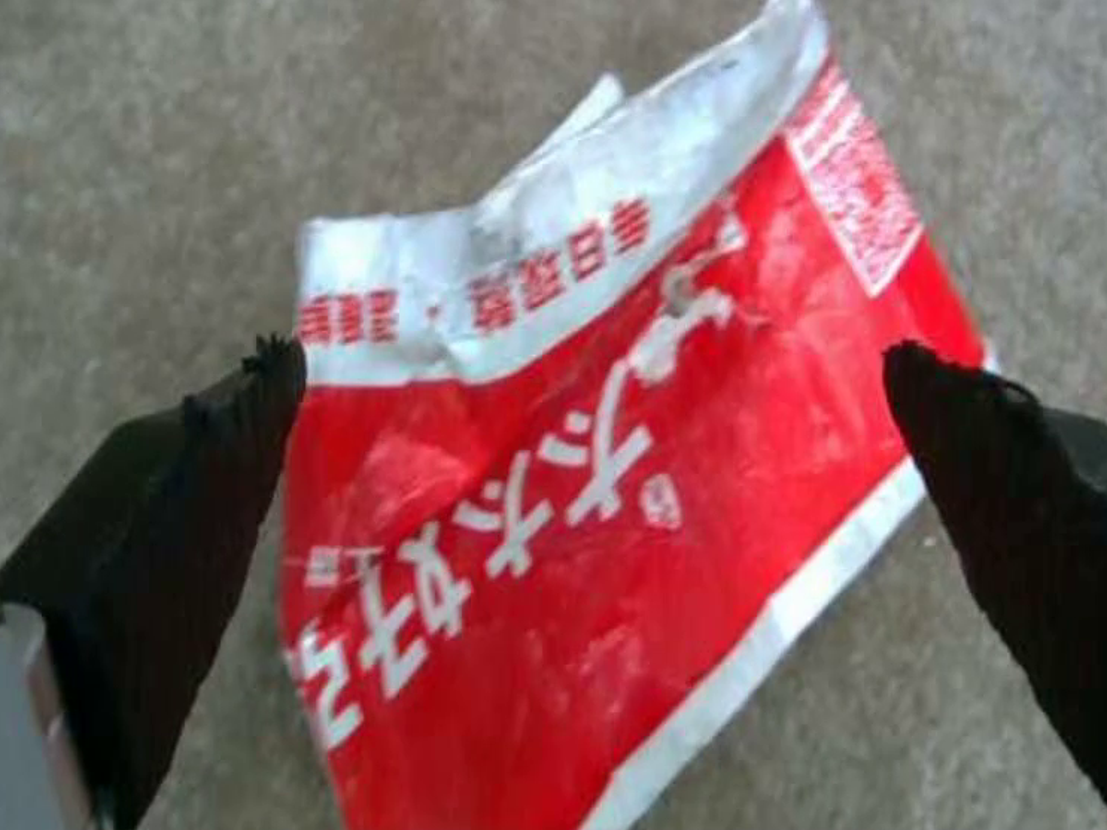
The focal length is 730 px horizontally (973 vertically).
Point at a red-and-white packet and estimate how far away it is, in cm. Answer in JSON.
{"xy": [599, 458], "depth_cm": 14.0}
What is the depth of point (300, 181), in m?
0.166
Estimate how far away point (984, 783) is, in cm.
15.2
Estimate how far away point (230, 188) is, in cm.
16.3
